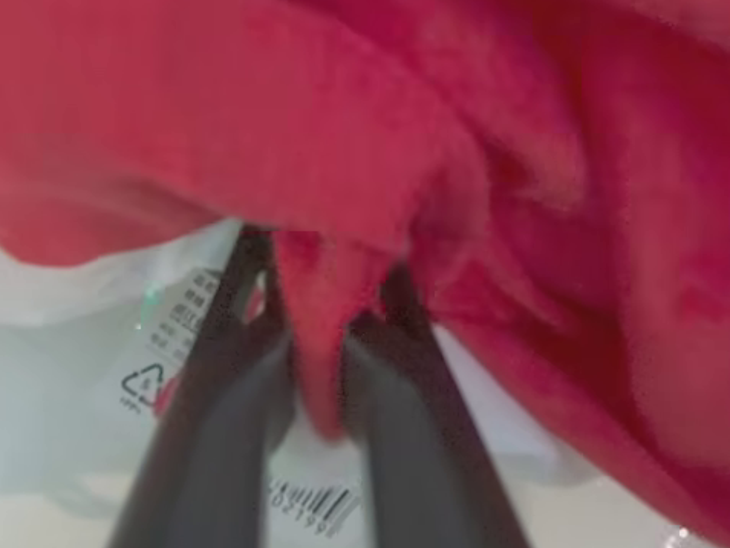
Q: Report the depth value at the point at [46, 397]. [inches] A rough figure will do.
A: 6 inches.
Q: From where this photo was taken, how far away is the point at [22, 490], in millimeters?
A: 168 millimeters.
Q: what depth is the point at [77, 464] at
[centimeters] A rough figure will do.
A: 17 centimeters.
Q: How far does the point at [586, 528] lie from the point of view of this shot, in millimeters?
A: 168 millimeters.
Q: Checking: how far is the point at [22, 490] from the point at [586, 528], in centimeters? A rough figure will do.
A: 12 centimeters.
